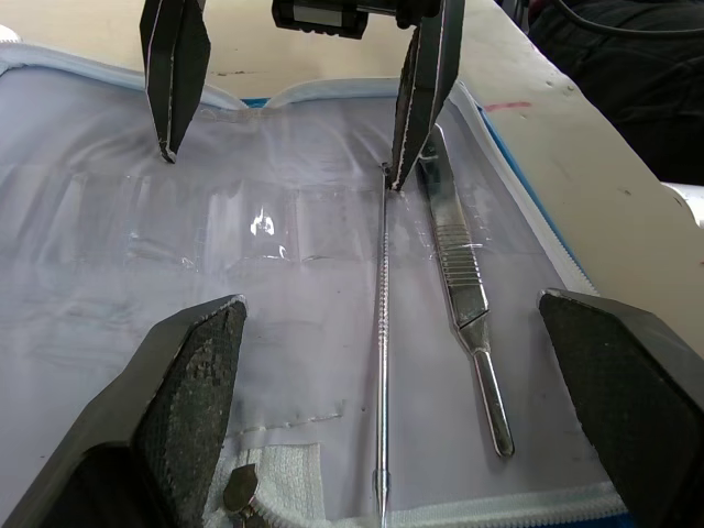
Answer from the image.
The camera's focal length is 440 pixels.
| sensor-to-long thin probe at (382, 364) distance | 93 mm |
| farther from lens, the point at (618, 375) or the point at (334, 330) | the point at (334, 330) |
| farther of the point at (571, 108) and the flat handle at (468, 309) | the point at (571, 108) |
